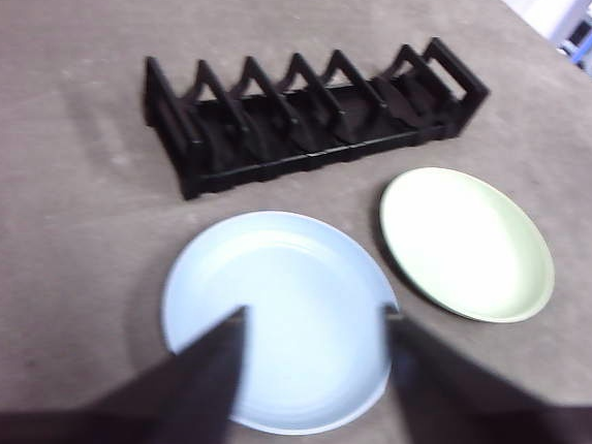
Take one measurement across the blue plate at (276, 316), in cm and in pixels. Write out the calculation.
Real size: about 19.9 cm
Opposite edges: (203, 230), (367, 409)
Size in the image = sqrt((367 - 203)^2 + (409 - 230)^2) = 243 px
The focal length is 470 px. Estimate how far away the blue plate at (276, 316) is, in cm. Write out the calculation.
Distance from the camera = focal length * real size / size in the image = 470 * 19.9 / 243 = 38.5 cm
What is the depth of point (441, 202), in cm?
56.0
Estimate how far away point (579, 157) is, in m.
0.72
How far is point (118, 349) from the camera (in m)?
0.35
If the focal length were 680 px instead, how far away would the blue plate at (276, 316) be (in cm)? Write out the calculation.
Distance from the camera = focal length * real size / size in the image = 680 * 19.9 / 243 = 55.7 cm
